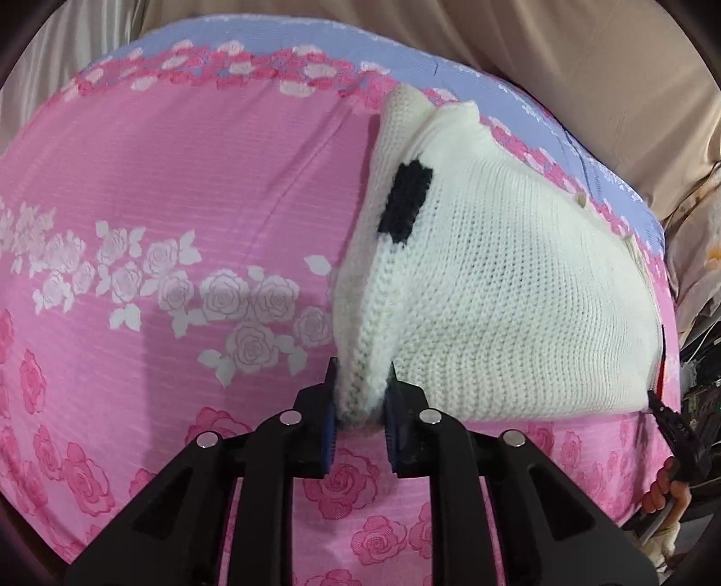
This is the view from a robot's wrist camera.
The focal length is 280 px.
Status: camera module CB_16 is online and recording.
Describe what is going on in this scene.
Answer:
A white knitted item with a dark patch lies folded on a pink floral cloth, with black gripper jaws at its near edge. Another dark gripping tool, with a hand beside it, is at the item's far right corner. Beige fabric is visible in the background.
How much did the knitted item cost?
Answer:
The photo can't tell that.
Which of pixel (473, 178) or the pink rose-print sheet at (180, 203) is the shorter distance from the camera?
Answer:
pink rose-print sheet at (180, 203)
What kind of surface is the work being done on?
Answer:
It is a surface covered with a pink, flower-patterned cloth that has a blue border.
Check which of the small white knitted garment at (495, 293) and pixel (368, 251) is farther from the camera.
Answer:
small white knitted garment at (495, 293)
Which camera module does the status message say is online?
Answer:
CB_16
Distance to pixel (247, 136) exceeds distance to pixel (402, 277) by how much? Answer in mm. Roughly is fine. Number only.
Answer:
47
Pick the farther one: pixel (437, 450) or pixel (425, 228).
Answer:
pixel (425, 228)
